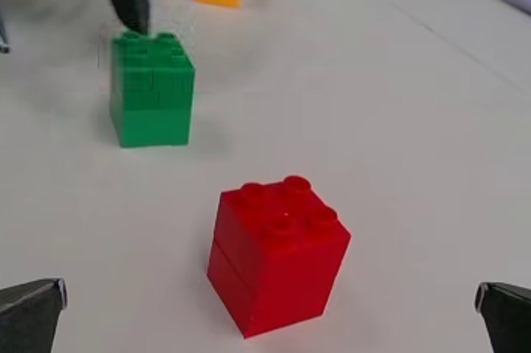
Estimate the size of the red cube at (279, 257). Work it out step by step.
Actual span ≈ 4.7 cm
Edges: (257, 183), (299, 321)
Span in the image = √((299 − 257)² + (321 − 183)²) = 144 px
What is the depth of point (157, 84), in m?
0.240
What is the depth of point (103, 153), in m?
0.251
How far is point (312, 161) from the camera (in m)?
0.270
